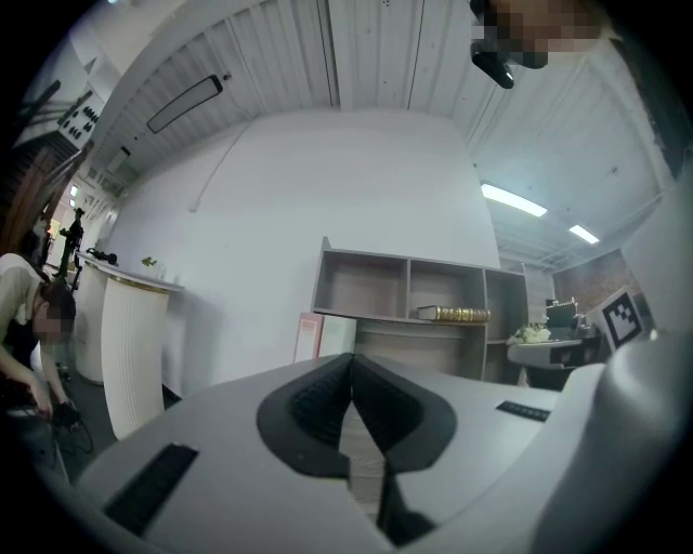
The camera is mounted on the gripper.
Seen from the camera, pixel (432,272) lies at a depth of 24.9in.
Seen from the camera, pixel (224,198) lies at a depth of 33.4in.
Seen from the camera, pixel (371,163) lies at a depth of 33.4in.
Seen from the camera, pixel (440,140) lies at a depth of 36.2in.
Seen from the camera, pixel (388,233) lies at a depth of 28.5in.
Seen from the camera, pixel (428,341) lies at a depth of 23.0in.
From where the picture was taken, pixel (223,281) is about 27.6in away.
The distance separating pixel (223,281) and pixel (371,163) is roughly 40.9in.
